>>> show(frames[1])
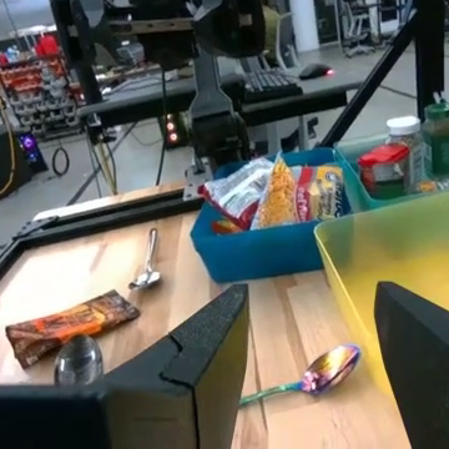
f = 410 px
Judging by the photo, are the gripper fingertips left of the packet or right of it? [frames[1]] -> right
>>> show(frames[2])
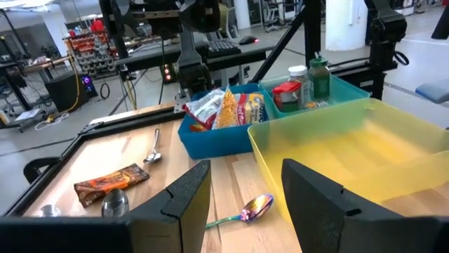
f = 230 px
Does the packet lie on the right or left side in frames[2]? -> left
